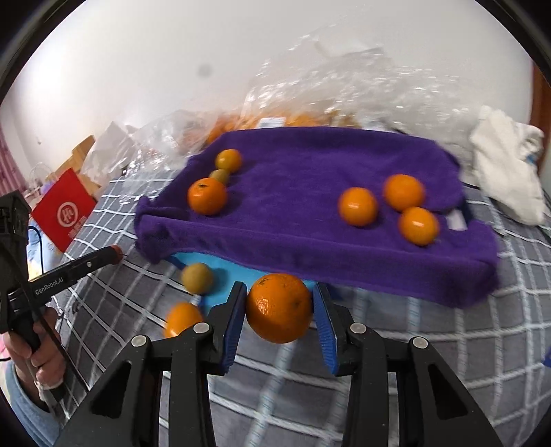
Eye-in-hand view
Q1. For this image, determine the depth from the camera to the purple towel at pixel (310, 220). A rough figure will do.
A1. 19 cm

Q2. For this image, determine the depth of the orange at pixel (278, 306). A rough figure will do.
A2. 10 cm

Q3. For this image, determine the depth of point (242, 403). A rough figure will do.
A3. 10 cm

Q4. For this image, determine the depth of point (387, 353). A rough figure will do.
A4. 6 cm

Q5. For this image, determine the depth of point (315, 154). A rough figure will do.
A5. 27 cm

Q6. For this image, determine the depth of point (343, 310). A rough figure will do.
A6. 9 cm

